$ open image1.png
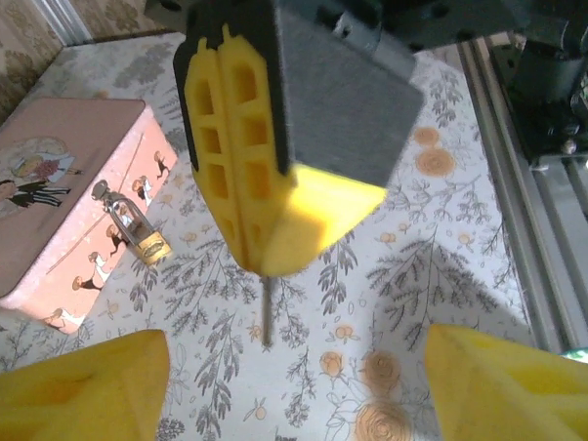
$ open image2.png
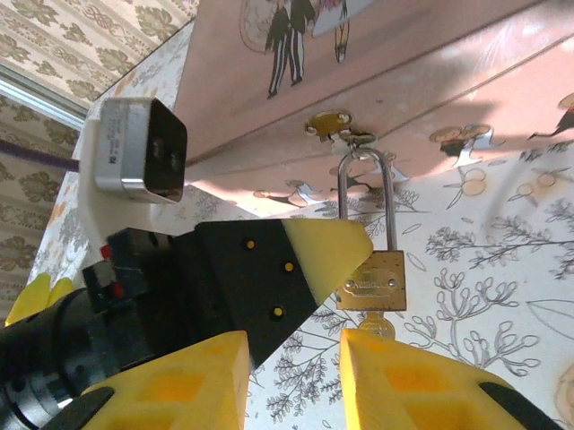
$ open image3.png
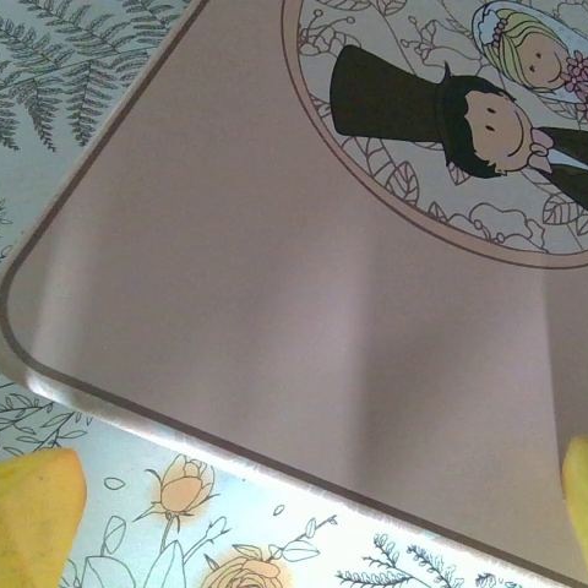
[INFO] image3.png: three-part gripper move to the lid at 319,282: left by 0.0 centimetres, up by 3.2 centimetres, forward by 1.8 centimetres
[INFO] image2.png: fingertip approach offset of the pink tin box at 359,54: 8.3 centimetres
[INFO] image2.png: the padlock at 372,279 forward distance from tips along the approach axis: 5.2 centimetres
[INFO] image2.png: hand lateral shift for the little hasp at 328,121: right by 1.7 centimetres
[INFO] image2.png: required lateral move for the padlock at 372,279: right
